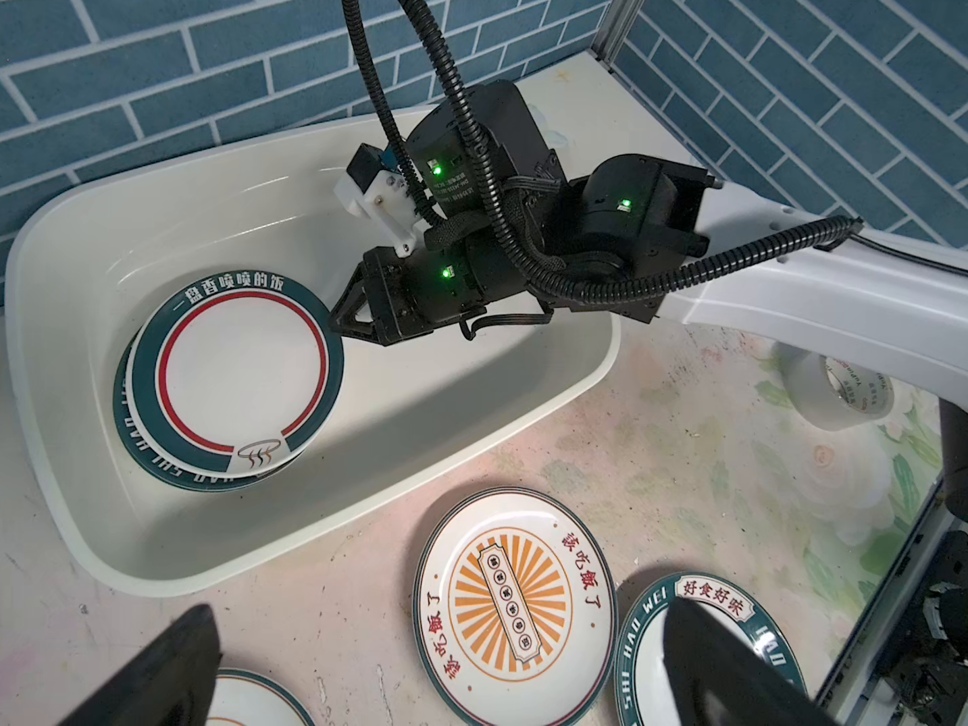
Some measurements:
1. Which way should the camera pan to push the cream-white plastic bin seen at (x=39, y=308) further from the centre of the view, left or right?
right
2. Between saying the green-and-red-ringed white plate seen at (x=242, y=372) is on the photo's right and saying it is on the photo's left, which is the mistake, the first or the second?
the first
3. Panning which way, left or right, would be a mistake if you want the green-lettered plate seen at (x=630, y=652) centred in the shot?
left
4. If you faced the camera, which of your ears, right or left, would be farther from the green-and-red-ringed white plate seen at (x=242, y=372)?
left
